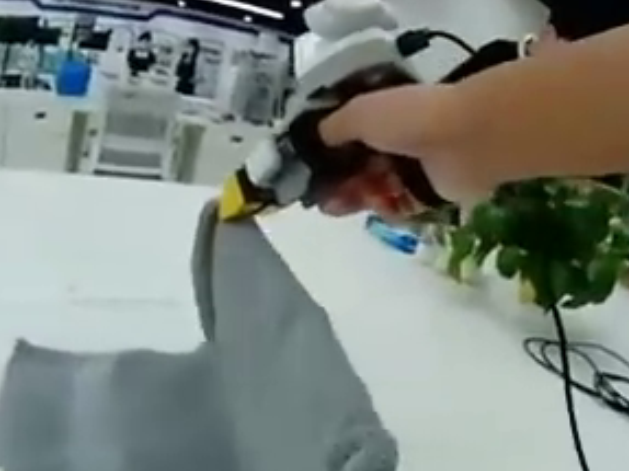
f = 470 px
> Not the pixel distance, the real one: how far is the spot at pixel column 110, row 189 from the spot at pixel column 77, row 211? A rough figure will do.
0.18 metres
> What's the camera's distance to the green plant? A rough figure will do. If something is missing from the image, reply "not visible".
0.71 metres
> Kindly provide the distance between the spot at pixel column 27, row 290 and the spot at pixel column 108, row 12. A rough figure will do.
5.74 metres
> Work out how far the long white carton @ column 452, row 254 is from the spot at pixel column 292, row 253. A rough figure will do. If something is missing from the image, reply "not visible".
not visible
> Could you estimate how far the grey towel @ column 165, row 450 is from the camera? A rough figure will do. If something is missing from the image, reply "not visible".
0.31 metres
